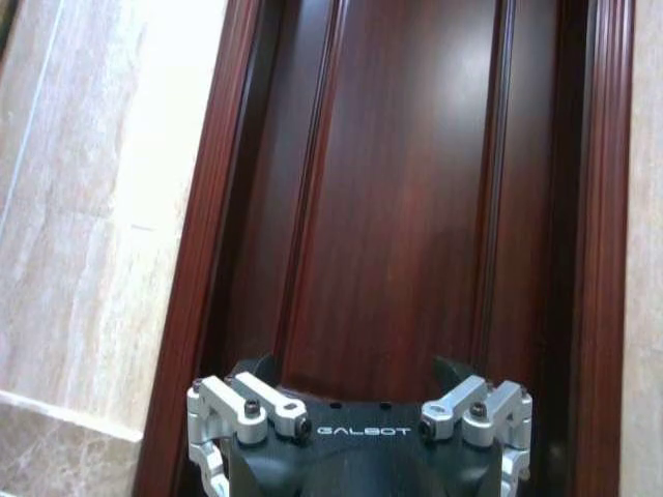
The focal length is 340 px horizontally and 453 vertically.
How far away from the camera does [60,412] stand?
560 millimetres

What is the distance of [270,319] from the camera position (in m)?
0.663

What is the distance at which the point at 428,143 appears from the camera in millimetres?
704

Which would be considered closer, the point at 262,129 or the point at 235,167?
the point at 235,167

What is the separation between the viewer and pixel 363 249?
68.1cm

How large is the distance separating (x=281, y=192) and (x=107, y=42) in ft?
1.367

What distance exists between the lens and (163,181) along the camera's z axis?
2.065ft

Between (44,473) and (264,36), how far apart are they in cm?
69.3

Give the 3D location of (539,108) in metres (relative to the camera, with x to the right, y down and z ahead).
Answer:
(0.432, -0.226, 0.698)

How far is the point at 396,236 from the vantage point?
0.680 m

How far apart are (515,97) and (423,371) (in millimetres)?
471

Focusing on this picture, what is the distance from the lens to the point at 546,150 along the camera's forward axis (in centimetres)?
68.4

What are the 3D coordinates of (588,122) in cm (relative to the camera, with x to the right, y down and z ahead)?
(46.0, -17.4, 59.9)

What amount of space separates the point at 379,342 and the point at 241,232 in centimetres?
31.6

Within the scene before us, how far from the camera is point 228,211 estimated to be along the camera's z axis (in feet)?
2.019

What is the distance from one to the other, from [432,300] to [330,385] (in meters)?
0.233

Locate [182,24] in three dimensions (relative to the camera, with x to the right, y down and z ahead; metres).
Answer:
(-0.305, -0.346, 0.680)

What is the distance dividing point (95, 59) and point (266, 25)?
0.347m

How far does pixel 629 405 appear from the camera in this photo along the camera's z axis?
52.5cm

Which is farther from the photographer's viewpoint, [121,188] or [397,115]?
[397,115]
